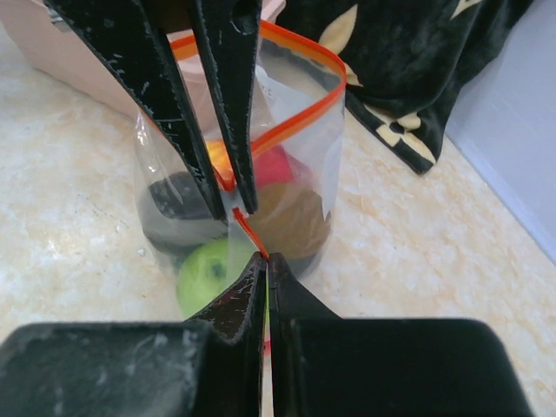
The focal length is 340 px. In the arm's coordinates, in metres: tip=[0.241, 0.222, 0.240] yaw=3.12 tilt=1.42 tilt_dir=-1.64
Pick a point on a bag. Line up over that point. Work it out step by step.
Bag: at (203, 252)
Spot straight below the gripper: (207, 344)
Offset right in the picture ~ -0.022 m
Offset up in the picture ~ 0.045 m
Picture right, in the arm's axes = (cos(yaw), sin(yaw)) = (cos(3.12), sin(3.12)) = (-1.000, 0.022)
Picture up, in the arm's axes = (-sin(yaw), cos(yaw)) = (-0.022, -1.000)
Move = offset right * picture right + offset up * picture up = -0.022 * (-1.000, 0.022) + 0.045 * (-0.022, -1.000) = (0.021, -0.045) m
Target = tip + move = (0.241, 0.222) + (0.021, -0.045) = (0.262, 0.177) m
Distance to move = sqrt(0.021**2 + (-0.045)**2) = 0.050 m
Already lined up (within 0.02 m)? 0.050 >= 0.02, so no
